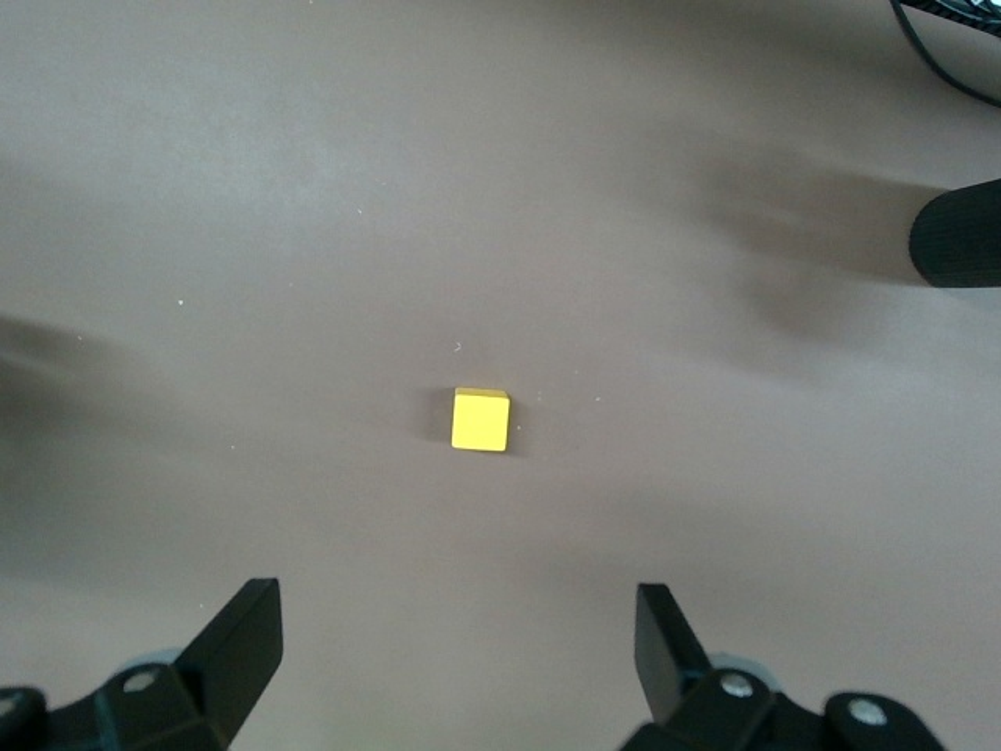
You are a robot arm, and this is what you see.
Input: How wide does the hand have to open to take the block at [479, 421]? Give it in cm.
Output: 5.1
